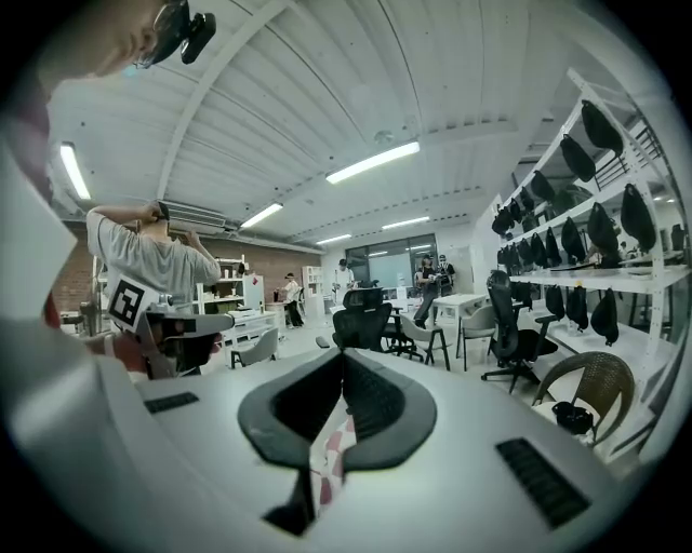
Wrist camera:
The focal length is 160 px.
Looking through the camera, the spot at pixel (358, 208) is about 372 cm away.
Looking through the camera, the spot at pixel (443, 179) is about 256 cm away.
Looking through the camera, the spot at pixel (201, 212) is about 251 cm away.
